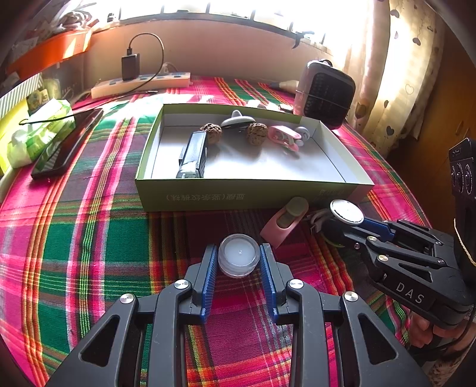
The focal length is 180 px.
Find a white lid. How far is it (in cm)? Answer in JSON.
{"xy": [238, 251], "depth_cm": 11.5}
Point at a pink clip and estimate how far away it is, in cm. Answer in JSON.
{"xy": [281, 135], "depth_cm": 22.7}
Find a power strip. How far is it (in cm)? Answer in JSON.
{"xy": [174, 79], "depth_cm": 32.9}
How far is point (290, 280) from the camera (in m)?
0.08
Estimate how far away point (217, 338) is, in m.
0.09
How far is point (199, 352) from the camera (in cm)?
8.3
